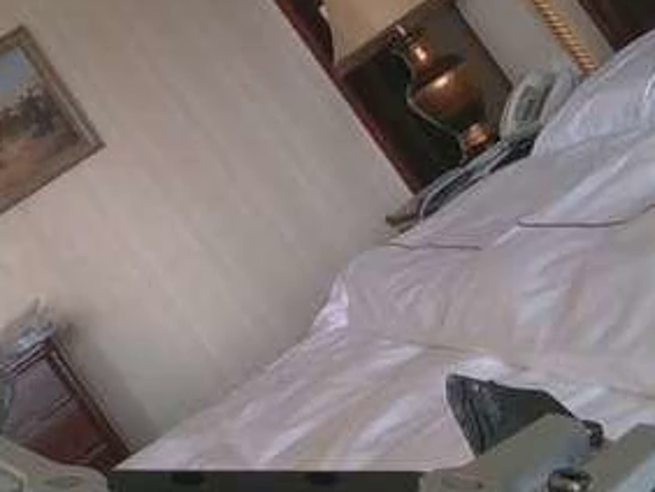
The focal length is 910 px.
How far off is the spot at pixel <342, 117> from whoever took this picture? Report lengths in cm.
Depth: 397.1 cm.

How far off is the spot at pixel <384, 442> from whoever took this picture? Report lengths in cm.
Depth: 94.9 cm.

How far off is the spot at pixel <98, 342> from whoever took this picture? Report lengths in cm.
Depth: 363.7 cm.

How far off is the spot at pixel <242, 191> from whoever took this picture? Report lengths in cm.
Depth: 383.7 cm.

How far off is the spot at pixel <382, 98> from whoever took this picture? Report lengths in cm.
Depth: 389.5 cm.

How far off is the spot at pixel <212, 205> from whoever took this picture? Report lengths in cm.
Depth: 380.0 cm.

